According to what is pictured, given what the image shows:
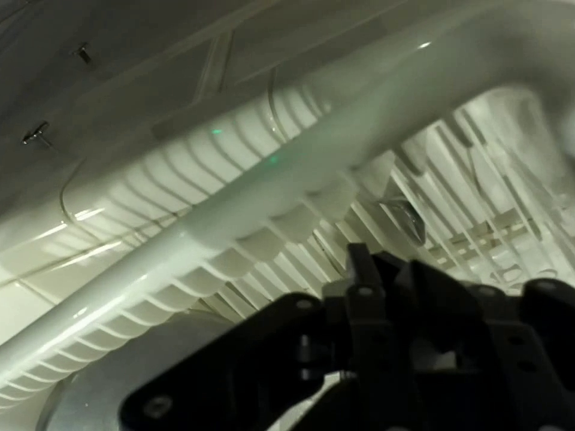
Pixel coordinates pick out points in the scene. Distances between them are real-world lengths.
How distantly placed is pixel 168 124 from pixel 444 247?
0.202 metres

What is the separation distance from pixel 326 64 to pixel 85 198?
0.173 meters

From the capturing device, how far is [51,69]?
24.56 inches

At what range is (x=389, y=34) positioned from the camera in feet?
0.731

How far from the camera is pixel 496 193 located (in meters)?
0.275

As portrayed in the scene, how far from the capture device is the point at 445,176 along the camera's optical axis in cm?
26.6

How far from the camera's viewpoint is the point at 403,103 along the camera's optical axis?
14.8 centimetres

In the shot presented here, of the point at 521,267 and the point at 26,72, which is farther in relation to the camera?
the point at 26,72

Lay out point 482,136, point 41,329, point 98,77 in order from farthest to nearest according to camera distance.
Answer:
point 98,77 → point 482,136 → point 41,329

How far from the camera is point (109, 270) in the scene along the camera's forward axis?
0.182 meters

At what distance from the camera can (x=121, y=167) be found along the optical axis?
10.95 inches

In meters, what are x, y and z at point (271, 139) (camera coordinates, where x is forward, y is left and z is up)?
(0.250, 0.009, 0.043)

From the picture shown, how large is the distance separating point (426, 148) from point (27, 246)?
27.2 cm

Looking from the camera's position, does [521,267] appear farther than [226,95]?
Yes

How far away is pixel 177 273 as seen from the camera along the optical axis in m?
0.170

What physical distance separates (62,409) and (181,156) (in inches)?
6.27

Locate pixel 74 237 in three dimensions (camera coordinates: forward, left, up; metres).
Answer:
(0.301, 0.144, -0.015)

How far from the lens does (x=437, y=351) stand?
0.348ft

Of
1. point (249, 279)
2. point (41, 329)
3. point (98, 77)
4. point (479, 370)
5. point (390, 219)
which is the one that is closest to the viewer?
point (479, 370)

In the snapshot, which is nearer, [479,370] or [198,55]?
[479,370]

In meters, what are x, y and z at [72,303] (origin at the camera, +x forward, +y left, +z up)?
(0.188, 0.091, -0.037)

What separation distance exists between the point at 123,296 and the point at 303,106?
0.132m

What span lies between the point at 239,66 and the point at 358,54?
11.4 centimetres
